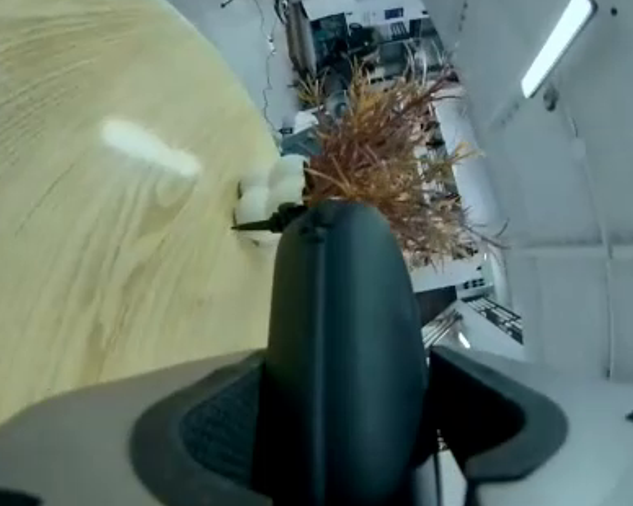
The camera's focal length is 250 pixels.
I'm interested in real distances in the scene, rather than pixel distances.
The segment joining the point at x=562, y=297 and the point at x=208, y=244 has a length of 3.54 metres.
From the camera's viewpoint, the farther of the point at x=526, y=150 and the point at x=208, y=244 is the point at x=526, y=150.
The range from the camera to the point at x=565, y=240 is 1.90 metres.
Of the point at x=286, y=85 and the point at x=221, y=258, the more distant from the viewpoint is the point at x=286, y=85.
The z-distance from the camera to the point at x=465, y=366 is 0.07 metres.
